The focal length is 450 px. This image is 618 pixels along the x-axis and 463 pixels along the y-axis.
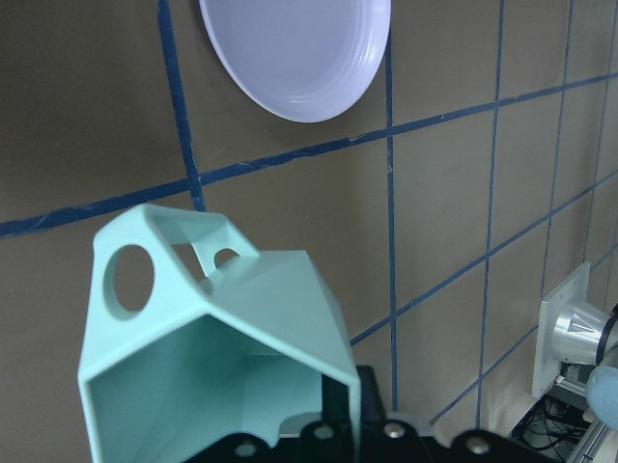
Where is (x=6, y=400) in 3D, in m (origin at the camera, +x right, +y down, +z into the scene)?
(-0.202, 0.111, 0.295)

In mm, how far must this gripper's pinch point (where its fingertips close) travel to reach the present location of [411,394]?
546

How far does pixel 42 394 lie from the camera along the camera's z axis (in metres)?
0.310

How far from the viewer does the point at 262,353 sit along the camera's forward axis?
223 mm

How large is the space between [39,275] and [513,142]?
666mm

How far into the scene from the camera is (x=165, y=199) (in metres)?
0.340

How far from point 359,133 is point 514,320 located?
0.595m

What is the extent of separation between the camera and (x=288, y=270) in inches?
6.74

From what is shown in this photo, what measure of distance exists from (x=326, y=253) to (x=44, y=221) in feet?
0.868

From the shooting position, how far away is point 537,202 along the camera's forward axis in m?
0.821

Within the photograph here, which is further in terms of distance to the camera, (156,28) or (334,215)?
(334,215)

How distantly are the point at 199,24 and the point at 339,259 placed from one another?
10.52 inches

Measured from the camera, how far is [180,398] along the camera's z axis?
0.174 meters

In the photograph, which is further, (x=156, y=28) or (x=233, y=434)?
(x=156, y=28)

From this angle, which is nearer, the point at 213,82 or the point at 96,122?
the point at 96,122

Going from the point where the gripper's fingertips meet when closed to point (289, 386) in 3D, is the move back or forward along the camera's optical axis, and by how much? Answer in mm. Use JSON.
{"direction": "forward", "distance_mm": 40}

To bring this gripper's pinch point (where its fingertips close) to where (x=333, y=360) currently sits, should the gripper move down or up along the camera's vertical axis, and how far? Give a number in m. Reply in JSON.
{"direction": "up", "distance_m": 0.019}

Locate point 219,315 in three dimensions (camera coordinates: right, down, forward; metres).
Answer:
(-0.026, 0.023, 0.124)

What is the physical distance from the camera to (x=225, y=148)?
364 mm

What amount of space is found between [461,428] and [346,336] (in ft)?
2.513

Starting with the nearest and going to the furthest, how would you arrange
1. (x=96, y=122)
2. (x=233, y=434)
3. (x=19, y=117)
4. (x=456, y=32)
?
(x=233, y=434), (x=19, y=117), (x=96, y=122), (x=456, y=32)

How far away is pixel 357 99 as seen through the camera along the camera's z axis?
454mm

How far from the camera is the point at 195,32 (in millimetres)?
326

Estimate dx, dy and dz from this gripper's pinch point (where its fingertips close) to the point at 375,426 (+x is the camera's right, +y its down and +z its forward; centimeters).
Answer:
(0.4, -0.7, -4.4)

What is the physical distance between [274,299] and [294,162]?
0.285 m

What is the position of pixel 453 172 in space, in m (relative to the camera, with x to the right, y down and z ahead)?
(0.192, -0.083, 0.606)

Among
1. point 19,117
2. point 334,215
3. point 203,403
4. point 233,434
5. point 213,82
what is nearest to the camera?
point 233,434
